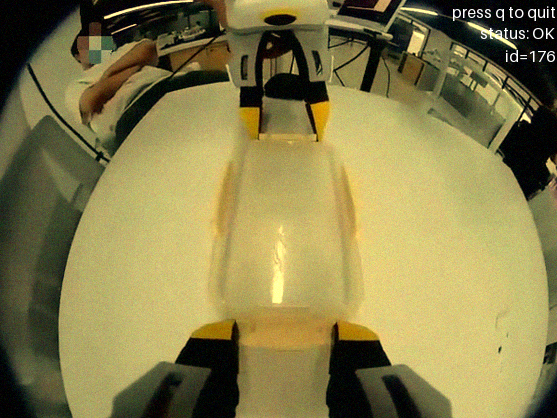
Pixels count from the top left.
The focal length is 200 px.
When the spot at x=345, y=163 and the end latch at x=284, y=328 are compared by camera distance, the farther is the spot at x=345, y=163.
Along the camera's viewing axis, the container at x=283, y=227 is 14.5 centimetres out.
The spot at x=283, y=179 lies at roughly 17.1 centimetres from the camera.
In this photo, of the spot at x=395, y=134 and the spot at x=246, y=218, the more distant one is the spot at x=395, y=134.
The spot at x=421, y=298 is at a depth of 12.5 centimetres.
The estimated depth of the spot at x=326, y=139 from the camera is 22.6 centimetres.
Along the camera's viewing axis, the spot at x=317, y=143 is 20.5 centimetres out.
